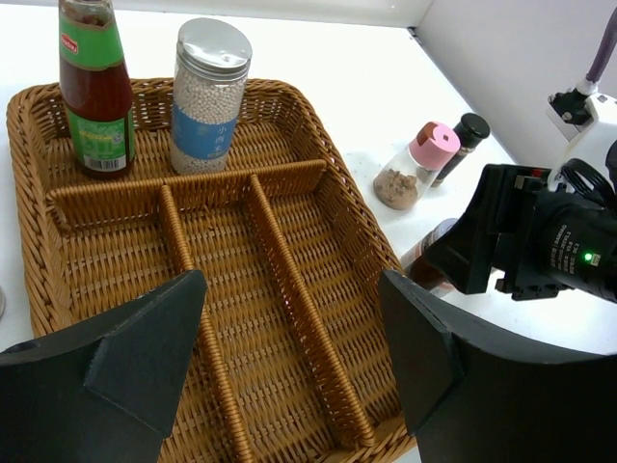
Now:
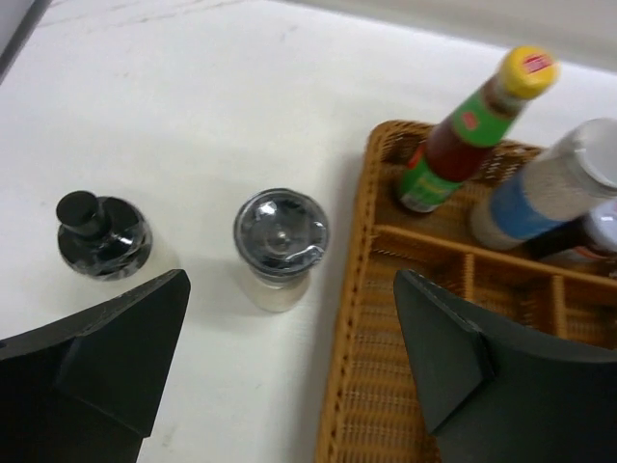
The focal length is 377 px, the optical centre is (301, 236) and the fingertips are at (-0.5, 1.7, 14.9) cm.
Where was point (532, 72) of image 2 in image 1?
out of view
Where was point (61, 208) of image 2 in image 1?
out of view
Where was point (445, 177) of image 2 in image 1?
[99, 119]
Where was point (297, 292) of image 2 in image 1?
out of view
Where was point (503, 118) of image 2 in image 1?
[96, 28]
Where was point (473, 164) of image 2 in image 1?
[110, 91]
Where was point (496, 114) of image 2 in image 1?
[86, 27]
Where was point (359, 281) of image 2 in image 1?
[45, 256]
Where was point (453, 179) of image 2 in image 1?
[108, 119]
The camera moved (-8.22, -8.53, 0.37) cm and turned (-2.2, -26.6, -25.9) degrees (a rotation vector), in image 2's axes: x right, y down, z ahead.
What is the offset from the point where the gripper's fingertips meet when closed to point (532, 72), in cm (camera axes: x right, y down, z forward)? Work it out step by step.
Same point in image 1: out of view, so can't triangulate
Estimated depth: about 22.8 cm
Right of the camera: about 14.2 cm
Down from the camera: about -10.1 cm
From the fingertips = (right, down, depth) - fingertips = (14.2, -10.1, 22.8) - (-0.5, 1.7, 14.9) = (14.7, -11.8, 7.9) cm
Between the fingers? no
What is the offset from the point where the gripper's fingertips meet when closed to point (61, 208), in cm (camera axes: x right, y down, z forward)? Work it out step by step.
Same point in image 1: out of view, so can't triangulate
Estimated depth: about 22.2 cm
Right of the camera: about -14.3 cm
Down from the camera: about -1.7 cm
From the fingertips = (right, down, depth) - fingertips = (-14.3, -1.7, 22.2) - (-0.5, 1.7, 14.9) = (-13.8, -3.4, 7.3) cm
Between the fingers? no
